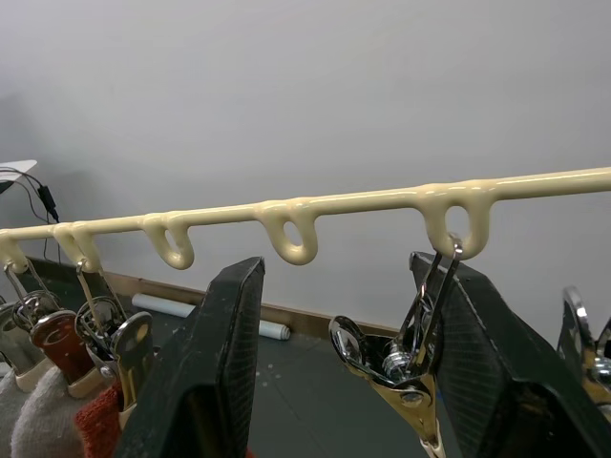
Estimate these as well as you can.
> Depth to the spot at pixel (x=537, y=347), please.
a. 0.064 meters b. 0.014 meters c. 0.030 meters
a. 0.064 meters
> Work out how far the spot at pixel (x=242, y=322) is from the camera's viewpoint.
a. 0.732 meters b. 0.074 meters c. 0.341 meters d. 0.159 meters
b. 0.074 meters
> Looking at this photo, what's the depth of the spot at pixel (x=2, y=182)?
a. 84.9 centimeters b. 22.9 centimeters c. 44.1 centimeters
a. 84.9 centimeters
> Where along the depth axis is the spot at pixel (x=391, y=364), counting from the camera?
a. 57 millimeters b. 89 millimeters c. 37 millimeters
b. 89 millimeters
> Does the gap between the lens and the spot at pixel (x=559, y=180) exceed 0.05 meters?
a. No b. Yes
b. Yes
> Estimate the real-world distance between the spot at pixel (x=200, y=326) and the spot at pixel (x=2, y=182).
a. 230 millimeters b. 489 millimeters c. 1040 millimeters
c. 1040 millimeters
